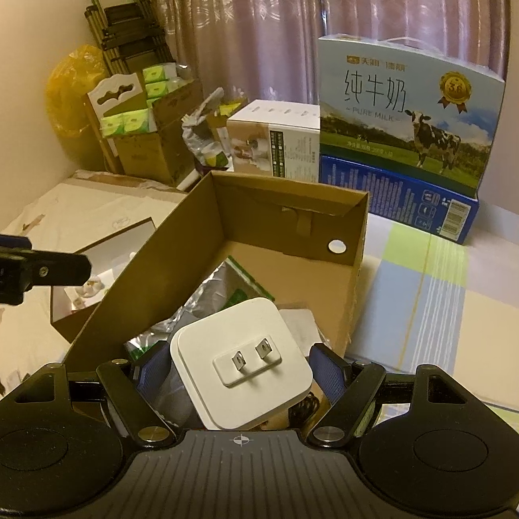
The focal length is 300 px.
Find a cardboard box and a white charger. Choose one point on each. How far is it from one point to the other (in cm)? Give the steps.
Cardboard box: at (273, 135), depth ≈ 48.1 cm
White charger: at (242, 366), depth ≈ 12.0 cm
Offset across the image ≈ 28.9 cm
Depth offset = 48.1 − 12.0 = 36.1 cm
Distance = √(offset across the image² + depth offset²) = √(28.9² + 36.1²) = 46.2 cm
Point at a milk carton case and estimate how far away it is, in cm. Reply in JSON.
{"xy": [422, 112], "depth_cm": 31.0}
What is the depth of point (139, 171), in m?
1.198
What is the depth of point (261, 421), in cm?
11.8
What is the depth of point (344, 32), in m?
0.945
